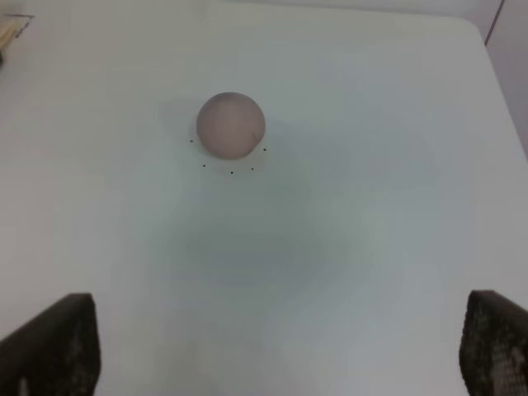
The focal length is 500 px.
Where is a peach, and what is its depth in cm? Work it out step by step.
Location: (232, 125)
Edge pixels: (196, 126), (265, 126)
Span in pixels = 265 − 196 = 69 px
True span ≈ 6.7 cm
Distance from the camera = focal length × true span ÷ span in pixels = 500 × 6.7 ÷ 69 = 48.6 cm
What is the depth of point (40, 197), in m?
0.476
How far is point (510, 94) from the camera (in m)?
0.736
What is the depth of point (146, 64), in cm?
61.7
